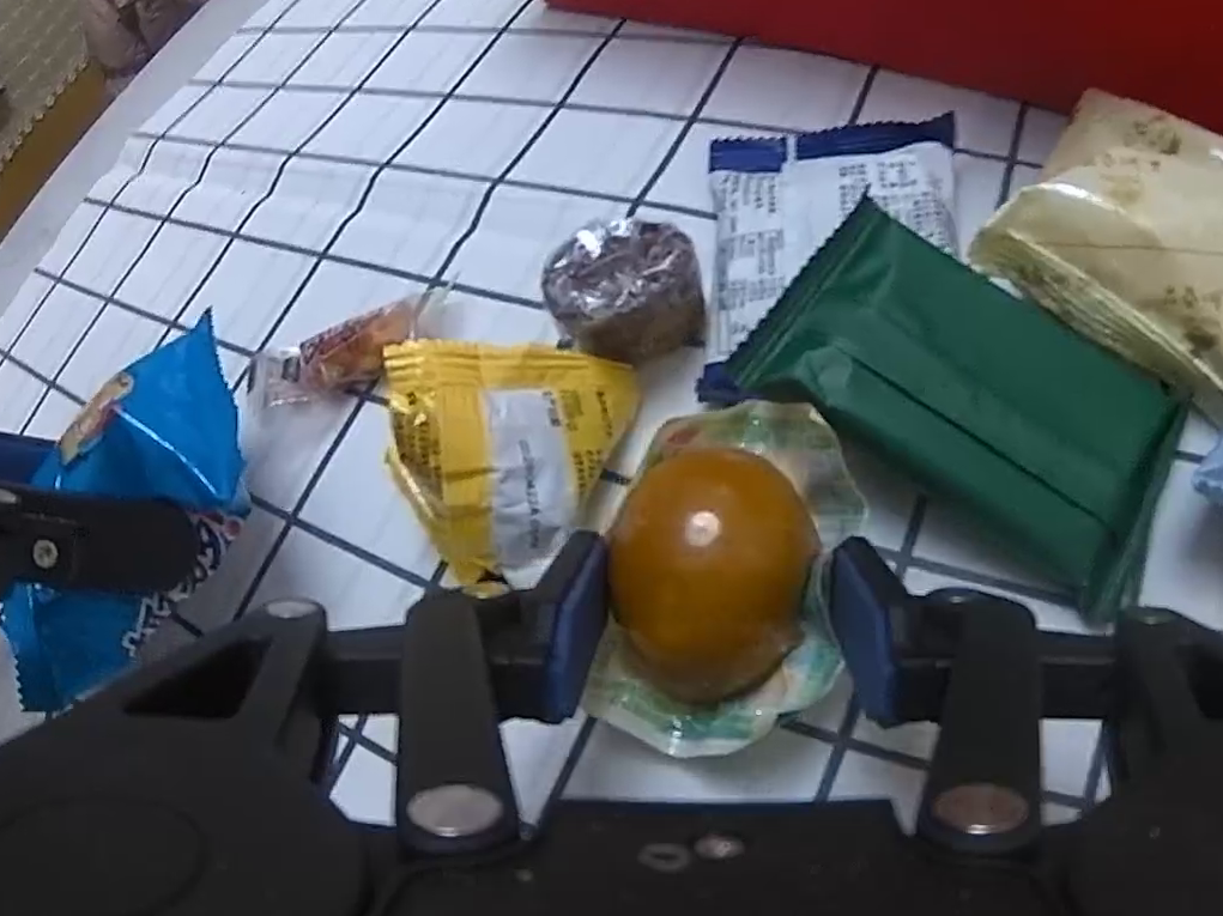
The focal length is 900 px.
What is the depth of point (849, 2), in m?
0.248
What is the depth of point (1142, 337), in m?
0.175
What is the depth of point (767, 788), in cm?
15.1
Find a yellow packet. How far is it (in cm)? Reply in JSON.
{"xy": [504, 436], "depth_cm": 16.7}
